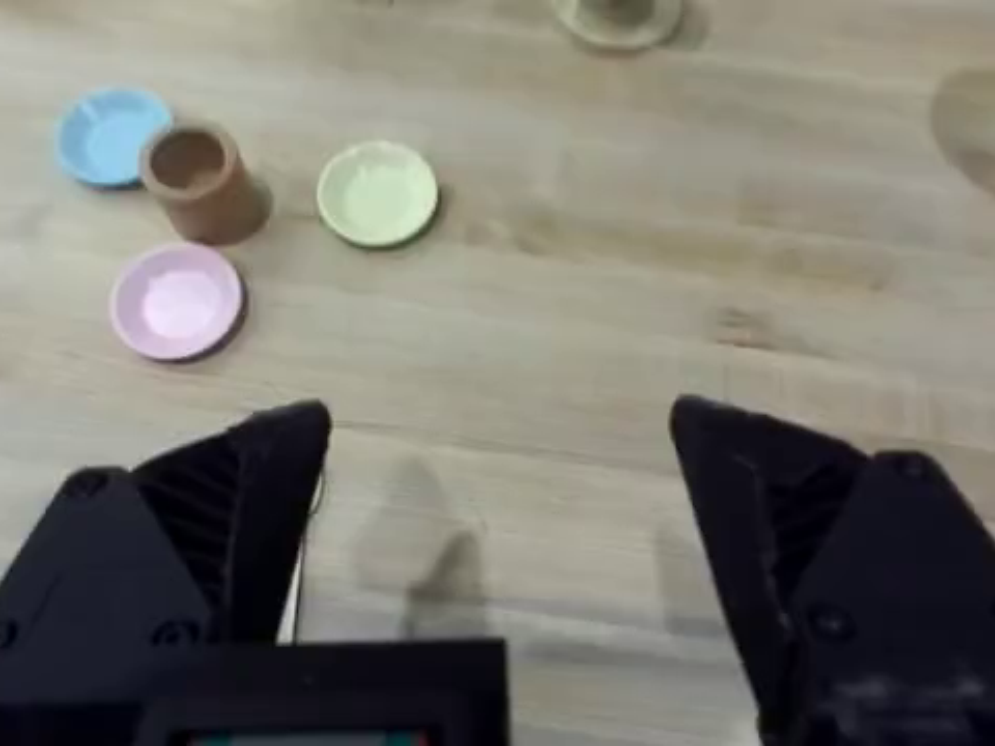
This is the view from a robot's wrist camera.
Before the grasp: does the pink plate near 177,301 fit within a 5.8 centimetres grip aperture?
No
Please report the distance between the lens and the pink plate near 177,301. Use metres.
Estimated at 0.476 metres.
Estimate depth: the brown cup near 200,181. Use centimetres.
Estimated at 49.3 centimetres.
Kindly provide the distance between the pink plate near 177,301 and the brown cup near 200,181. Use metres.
Approximately 0.082 metres.
